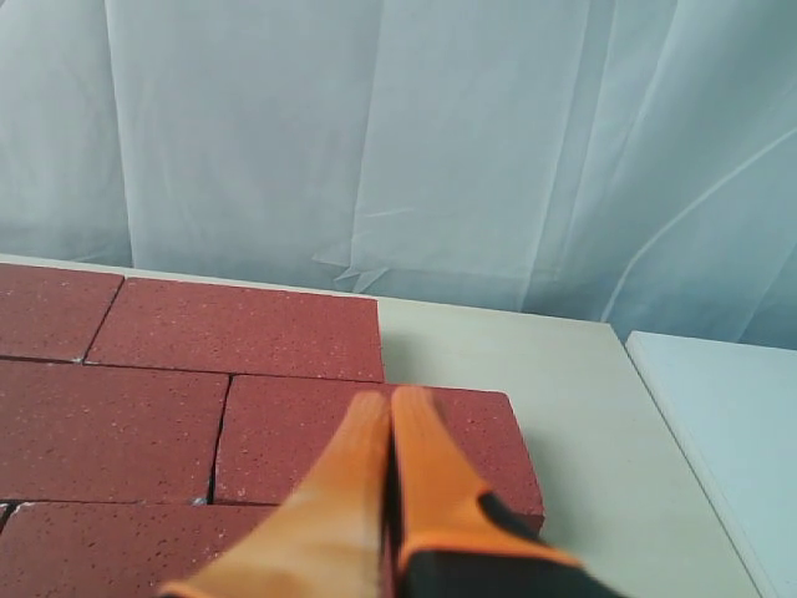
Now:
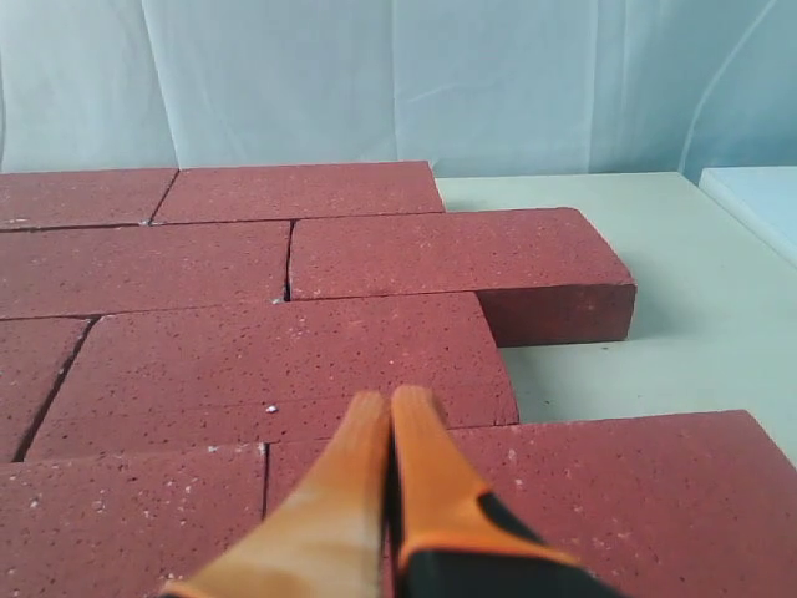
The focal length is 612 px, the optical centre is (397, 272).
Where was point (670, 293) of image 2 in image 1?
[578, 492]
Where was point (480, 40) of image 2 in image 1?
[446, 178]
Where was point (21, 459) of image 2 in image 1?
out of view
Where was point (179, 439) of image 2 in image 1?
out of view
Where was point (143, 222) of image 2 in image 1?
[77, 359]
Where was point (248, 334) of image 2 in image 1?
[164, 551]
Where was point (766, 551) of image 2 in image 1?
out of view
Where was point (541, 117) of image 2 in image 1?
[493, 252]
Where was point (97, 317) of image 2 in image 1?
[14, 504]
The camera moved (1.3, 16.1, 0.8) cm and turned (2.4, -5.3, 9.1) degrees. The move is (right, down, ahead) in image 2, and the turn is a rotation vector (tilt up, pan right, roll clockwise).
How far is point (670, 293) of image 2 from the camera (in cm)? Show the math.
Match in image 1: (578, 492)
Lens distortion: small
Without the rotation = (578, 492) rotated by (-2.4, 5.3, -9.1) degrees = (681, 492)
Shift in y = 492 - 293 = 199 px
Pixels from centre = 492 - 272 = 220 px
Depth = (focal length × move down - pixels from centre × move ahead) / shift = (612 × 16.1 - 220 × 0.8) / 199 = (9853.2 - 176) / 199 = 9677.2 / 199 = 48.6 cm
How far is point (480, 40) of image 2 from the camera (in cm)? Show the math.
Match in image 1: (446, 178)
Lens distortion: small
Without the rotation = (446, 178) rotated by (-2.4, 5.3, -9.1) degrees = (489, 192)
Shift in y = 192 - 40 = 152 px
Pixels from centre = 192 - 272 = -80 px
Depth = (focal length × move down - pixels from centre × move ahead) / shift = (612 × 16.1 - (-80) × 0.8) / 152 = (9853.2 - (-64)) / 152 = 9917.2 / 152 = 65.2 cm
